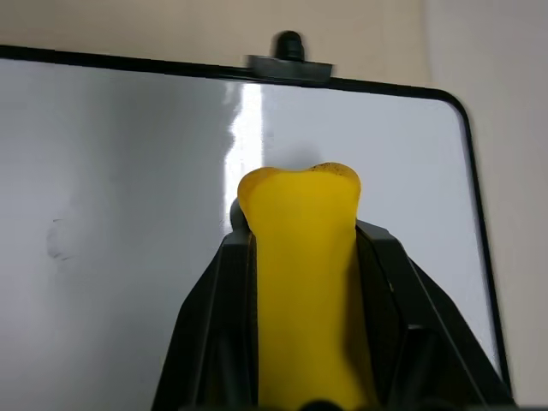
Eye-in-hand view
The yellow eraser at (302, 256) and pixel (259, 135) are 45 mm apart.
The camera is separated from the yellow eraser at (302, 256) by 87 mm.
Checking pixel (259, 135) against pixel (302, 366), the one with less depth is pixel (302, 366).
